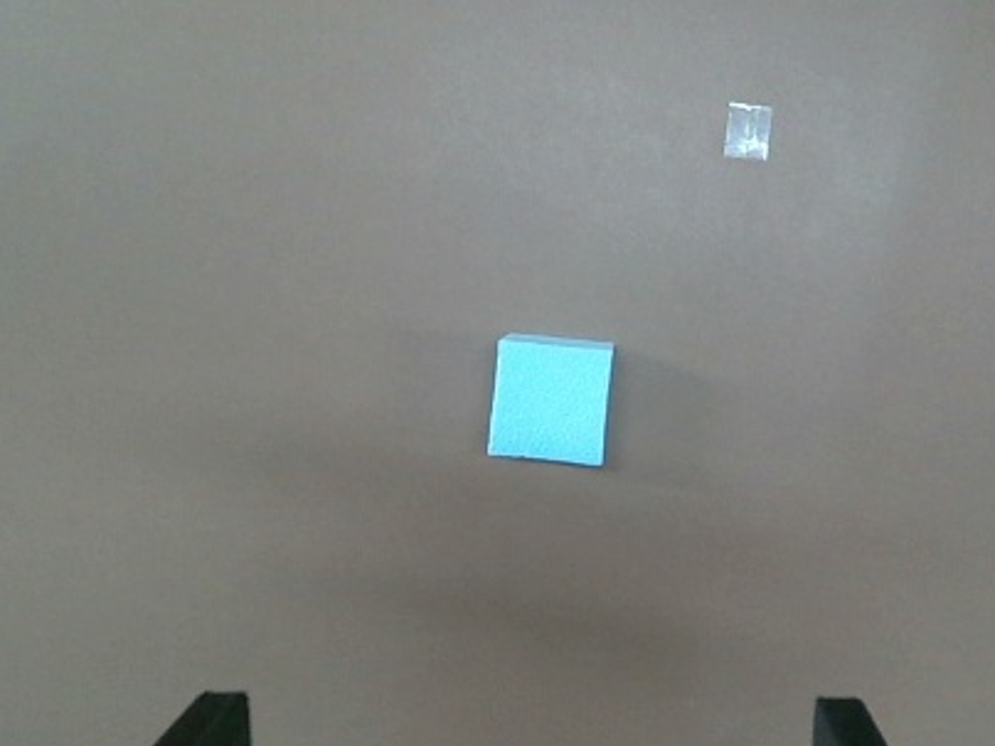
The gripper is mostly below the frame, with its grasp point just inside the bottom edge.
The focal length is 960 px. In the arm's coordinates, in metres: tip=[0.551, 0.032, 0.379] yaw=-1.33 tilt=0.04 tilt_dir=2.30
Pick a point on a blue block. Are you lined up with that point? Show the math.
Blue block: at (552, 402)
Where the gripper would land: (597, 408)
Gap right in the image ≈ -0.023 m
Gap up in the image ≈ 0.004 m
Image right, in the arm's axes = (cos(yaw), sin(yaw)) = (cos(-1.33), sin(-1.33)) = (0.238, -0.971)
Image up, in the arm's axes = (-sin(yaw), cos(yaw)) = (0.971, 0.238)
Move = gap right · image right + gap up · image up = -0.023 · (0.238, -0.971) + 0.004 · (0.971, 0.238) = (-0.002, 0.023) m
Target = tip + move = (0.551, 0.032) + (-0.002, 0.023) = (0.549, 0.055) m
Length of the move = √((-0.002)² + 0.023²) = 0.023 m
Lined up (within 0.02 m)? 0.023 ≥ 0.02, so no
